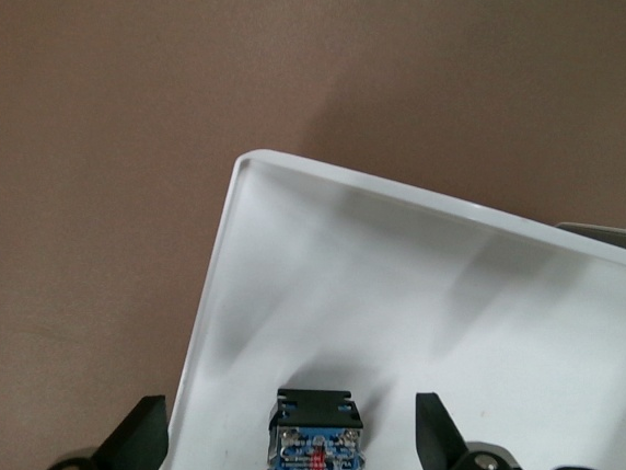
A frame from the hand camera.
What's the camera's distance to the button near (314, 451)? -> I'd say 6.2 in.
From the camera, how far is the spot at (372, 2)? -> Estimated at 9.2 in.
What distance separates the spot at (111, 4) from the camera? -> 8.8 in.
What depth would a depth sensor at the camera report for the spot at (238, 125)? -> Approximately 9.4 in.
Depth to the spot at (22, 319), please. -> The depth is 9.6 in.
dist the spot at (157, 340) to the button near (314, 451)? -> It's about 5.3 in.
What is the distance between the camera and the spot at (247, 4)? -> It's roughly 9.0 in from the lens.
